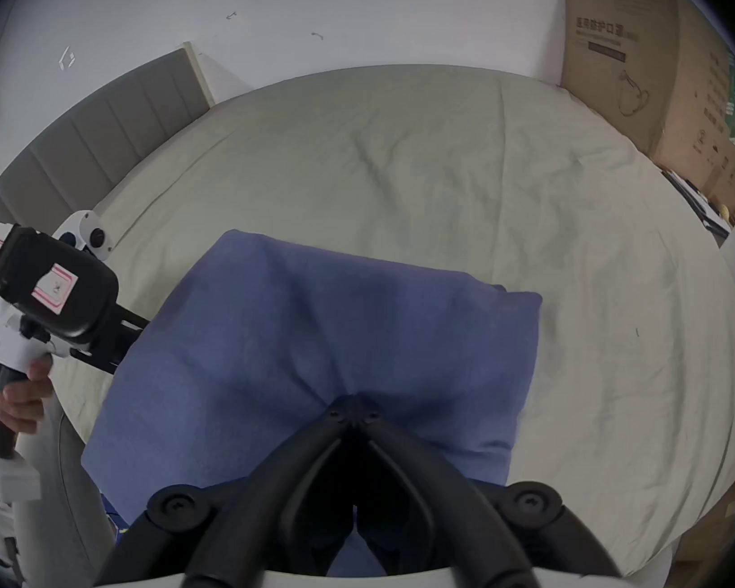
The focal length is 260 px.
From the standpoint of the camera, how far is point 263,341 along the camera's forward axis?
0.126 meters

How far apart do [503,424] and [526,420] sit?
0.080 feet

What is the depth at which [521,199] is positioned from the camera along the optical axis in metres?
0.197

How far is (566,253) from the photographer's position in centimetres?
16.1

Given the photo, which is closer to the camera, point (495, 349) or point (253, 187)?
point (495, 349)

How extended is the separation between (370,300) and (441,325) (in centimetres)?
3.8

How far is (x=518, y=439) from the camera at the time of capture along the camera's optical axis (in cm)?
10.4

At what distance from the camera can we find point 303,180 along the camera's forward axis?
24.7 cm

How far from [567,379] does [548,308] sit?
47mm

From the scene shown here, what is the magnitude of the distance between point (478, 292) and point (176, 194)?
16.41 inches

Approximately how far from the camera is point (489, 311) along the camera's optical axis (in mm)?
123

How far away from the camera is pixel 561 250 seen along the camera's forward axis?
164 mm

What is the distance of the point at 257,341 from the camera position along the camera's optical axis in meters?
0.125

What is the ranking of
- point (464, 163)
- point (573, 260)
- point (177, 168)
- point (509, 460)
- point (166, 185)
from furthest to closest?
point (177, 168) → point (166, 185) → point (464, 163) → point (573, 260) → point (509, 460)

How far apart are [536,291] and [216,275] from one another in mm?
206

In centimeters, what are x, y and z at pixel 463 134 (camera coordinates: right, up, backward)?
(12.6, 20.3, -27.4)

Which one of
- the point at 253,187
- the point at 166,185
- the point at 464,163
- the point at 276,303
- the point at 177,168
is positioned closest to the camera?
the point at 276,303

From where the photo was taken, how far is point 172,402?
0.105m

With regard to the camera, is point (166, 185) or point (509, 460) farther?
point (166, 185)

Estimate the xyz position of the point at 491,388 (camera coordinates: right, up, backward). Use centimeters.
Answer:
(5.9, -4.4, -10.7)

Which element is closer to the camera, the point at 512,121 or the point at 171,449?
the point at 171,449

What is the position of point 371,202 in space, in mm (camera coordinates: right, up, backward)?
(4, 79, -211)

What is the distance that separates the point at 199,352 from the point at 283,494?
102mm
